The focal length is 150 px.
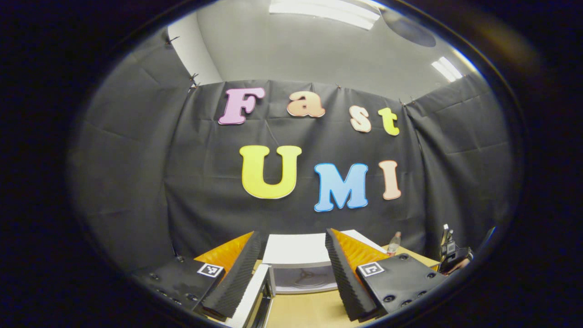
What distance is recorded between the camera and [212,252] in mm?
88

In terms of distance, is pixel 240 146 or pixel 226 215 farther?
pixel 240 146

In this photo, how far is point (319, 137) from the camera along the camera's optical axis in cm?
91.8

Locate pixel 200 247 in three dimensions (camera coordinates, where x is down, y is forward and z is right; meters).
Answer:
(0.611, 0.655, -0.585)

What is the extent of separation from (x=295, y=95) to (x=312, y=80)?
1632 mm

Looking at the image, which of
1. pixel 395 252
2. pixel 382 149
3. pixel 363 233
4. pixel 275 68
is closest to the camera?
pixel 395 252

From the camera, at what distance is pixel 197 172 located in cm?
74.4

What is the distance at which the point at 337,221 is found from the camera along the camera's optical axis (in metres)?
0.802

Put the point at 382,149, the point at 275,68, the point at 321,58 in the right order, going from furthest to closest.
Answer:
1. the point at 275,68
2. the point at 321,58
3. the point at 382,149

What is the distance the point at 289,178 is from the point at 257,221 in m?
0.333

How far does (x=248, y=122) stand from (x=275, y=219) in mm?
711

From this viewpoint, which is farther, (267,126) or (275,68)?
(275,68)

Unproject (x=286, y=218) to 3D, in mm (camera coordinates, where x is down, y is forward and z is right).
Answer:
(351, 772, -27)

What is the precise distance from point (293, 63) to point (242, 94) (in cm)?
157.9

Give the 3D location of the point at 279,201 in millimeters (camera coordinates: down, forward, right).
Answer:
(237, 790, -65)

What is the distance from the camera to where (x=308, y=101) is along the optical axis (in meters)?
0.964

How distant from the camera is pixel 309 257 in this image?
408 millimetres

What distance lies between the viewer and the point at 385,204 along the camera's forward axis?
2.751 feet

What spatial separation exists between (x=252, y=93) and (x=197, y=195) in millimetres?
876

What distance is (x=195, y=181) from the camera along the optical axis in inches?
28.61

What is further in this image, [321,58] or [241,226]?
[321,58]

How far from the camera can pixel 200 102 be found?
2.855 ft

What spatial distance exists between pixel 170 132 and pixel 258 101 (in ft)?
2.230
